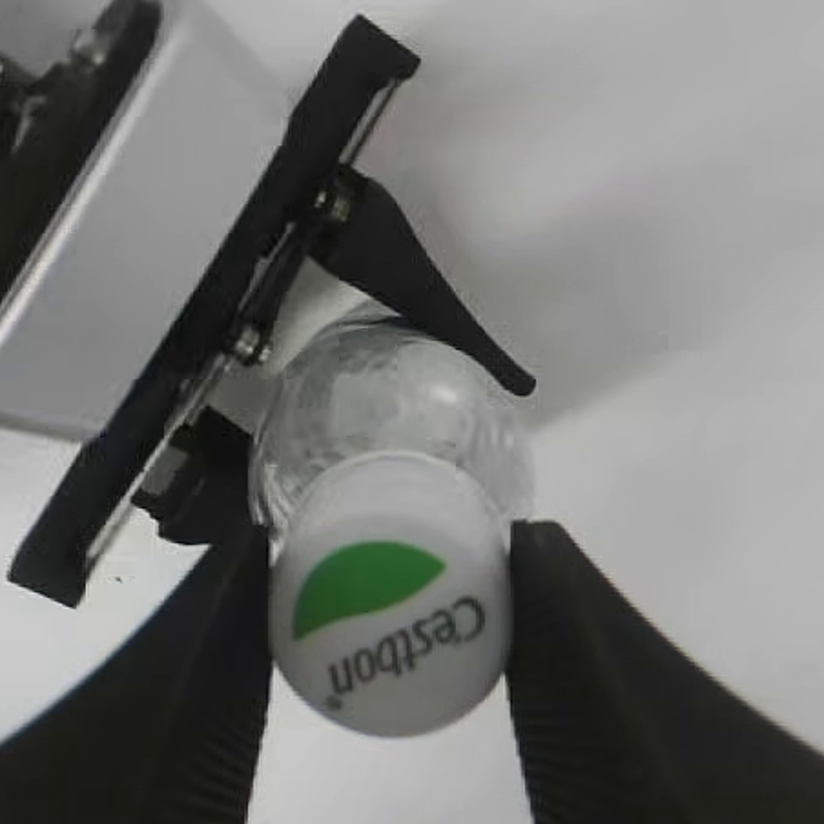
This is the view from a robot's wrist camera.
Prompt: What's the minimum gripper opening that fits around the white cap?
Response: 3.0 centimeters.

Prompt: Depth of the white cap from the viewer?
Response: 10.7 centimeters.

Prompt: please estimate depth for the bottle
Response: 11.9 centimeters.

